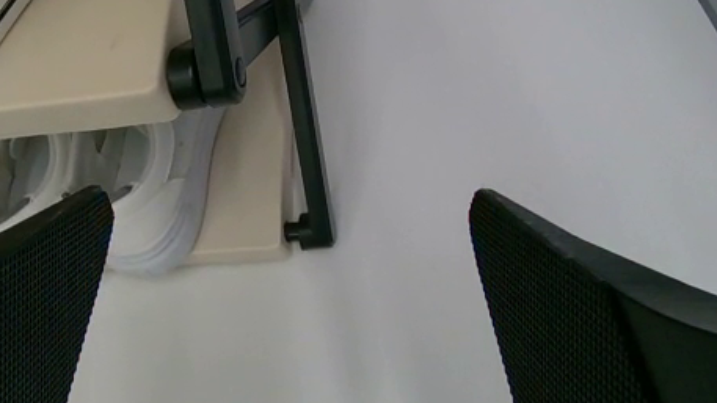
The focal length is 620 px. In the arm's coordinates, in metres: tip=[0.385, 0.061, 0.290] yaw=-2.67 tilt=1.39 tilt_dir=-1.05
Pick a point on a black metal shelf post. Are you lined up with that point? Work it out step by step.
Black metal shelf post: at (206, 69)
Going straight down, the gripper lands at: (402, 367)
Offset right in the image ~ -0.045 m
Offset up in the image ~ 0.078 m
Image right, in the arm's axes = (cos(yaw), sin(yaw)) = (cos(-2.67), sin(-2.67)) = (-0.891, -0.454)
Image up, in the arm's axes = (-sin(yaw), cos(yaw)) = (0.454, -0.891)
Move = offset right * image right + offset up * image up = -0.045 * (-0.891, -0.454) + 0.078 * (0.454, -0.891) = (0.076, -0.049) m
Target = tip + move = (0.385, 0.061) + (0.076, -0.049) = (0.461, 0.012) m
Distance to move = sqrt(0.076**2 + (-0.049)**2) = 0.090 m
Lined up (within 0.02 m)? 0.090 >= 0.02, so no
